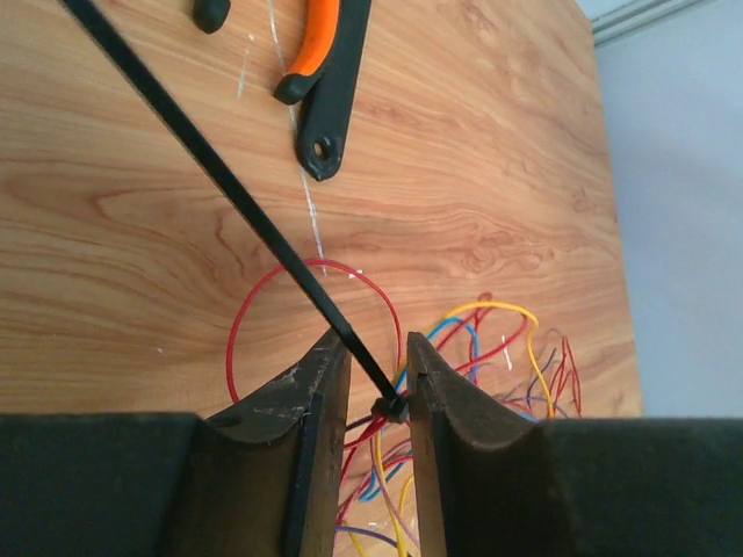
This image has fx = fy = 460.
how far is the pliers at [323, 72] away from the gripper tips
Give it in mm.

That's about 128 millimeters.

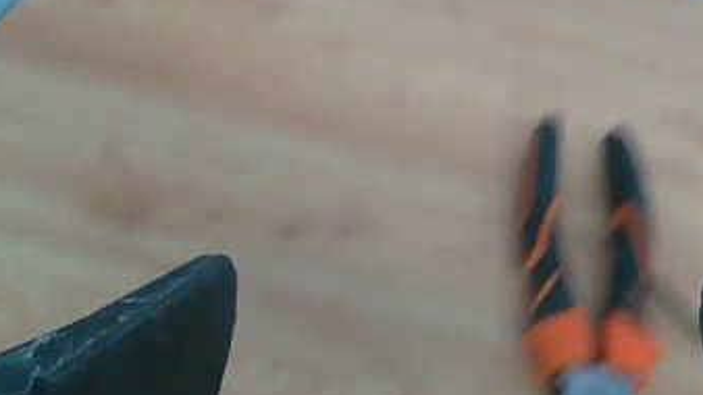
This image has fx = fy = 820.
how far is the orange-handled pliers at [595, 366] away from the gripper tips
Give it in mm.

That's about 182 millimeters.

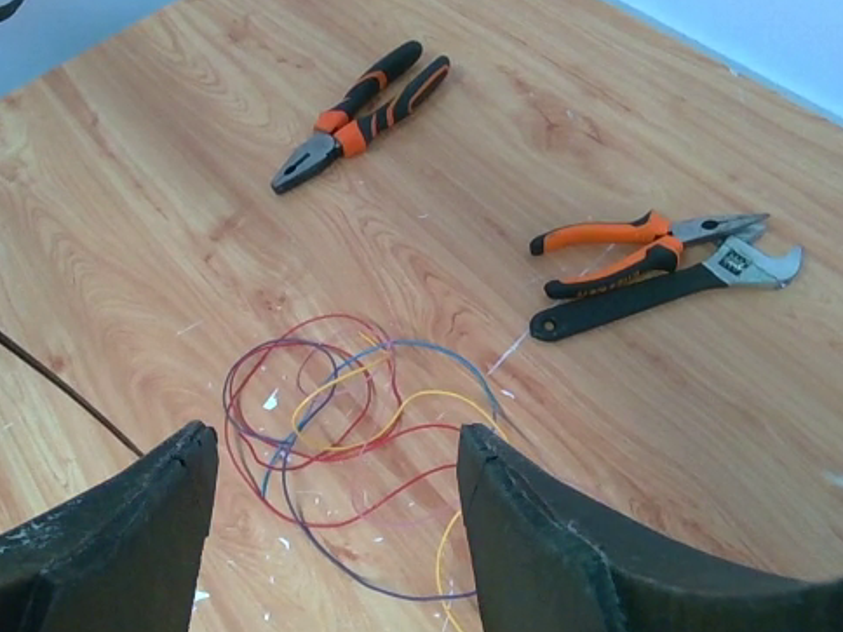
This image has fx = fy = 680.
how far is the black tool handle at [575, 317] away from the gripper tips
Give it in mm.

That's about 356 millimeters.

